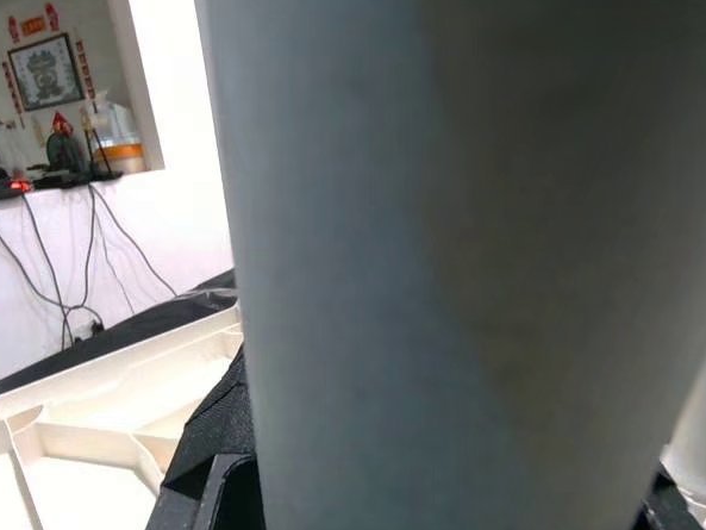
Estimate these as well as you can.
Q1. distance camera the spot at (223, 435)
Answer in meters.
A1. 0.069 meters.

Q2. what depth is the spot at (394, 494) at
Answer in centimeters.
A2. Roughly 5.5 centimeters.

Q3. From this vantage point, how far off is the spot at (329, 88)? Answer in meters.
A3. Roughly 0.042 meters from the viewpoint.

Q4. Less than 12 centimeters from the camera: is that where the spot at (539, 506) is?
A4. yes

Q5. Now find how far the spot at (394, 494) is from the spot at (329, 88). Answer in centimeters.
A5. 4.4 centimeters

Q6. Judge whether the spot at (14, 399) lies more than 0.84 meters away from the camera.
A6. no

